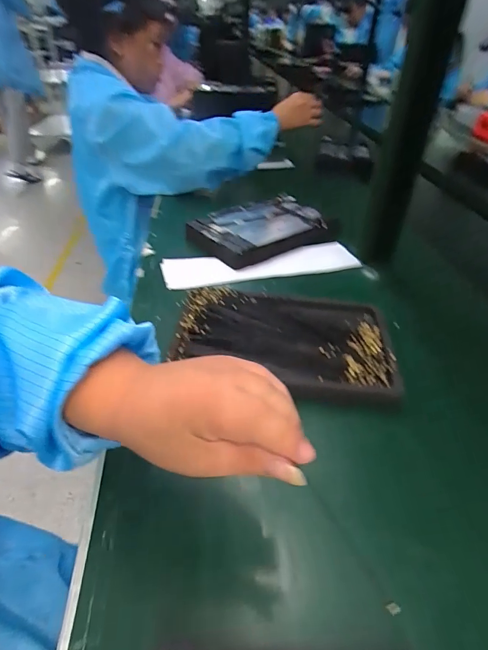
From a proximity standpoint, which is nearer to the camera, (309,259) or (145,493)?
(145,493)

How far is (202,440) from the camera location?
0.649 feet

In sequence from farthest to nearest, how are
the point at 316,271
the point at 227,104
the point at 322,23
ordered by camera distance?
1. the point at 322,23
2. the point at 227,104
3. the point at 316,271

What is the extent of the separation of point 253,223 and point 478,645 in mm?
579

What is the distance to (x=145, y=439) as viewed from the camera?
213mm

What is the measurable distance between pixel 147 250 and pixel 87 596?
49.1 cm

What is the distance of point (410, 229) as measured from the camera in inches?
32.32

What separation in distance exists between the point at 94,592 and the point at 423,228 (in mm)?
839

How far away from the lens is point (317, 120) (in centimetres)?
75.2

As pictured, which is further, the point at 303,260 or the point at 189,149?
the point at 189,149

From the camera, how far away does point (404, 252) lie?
816mm

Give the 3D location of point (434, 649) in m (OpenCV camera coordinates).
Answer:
(0.120, 0.204, 0.234)

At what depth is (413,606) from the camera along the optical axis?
0.828 ft

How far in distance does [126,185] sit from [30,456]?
0.603m

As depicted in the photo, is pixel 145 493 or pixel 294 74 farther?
pixel 294 74

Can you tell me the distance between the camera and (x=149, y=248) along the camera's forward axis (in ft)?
2.077

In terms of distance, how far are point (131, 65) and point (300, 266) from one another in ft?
2.387

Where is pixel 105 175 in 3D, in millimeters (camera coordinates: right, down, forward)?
(-322, -347, 866)

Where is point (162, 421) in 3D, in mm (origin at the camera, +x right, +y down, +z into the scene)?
(-44, 52, 201)

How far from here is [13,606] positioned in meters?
0.297

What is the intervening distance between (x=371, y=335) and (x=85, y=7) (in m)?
0.944

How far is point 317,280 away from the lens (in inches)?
22.22

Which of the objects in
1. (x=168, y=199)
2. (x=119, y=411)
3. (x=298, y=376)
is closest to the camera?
(x=119, y=411)
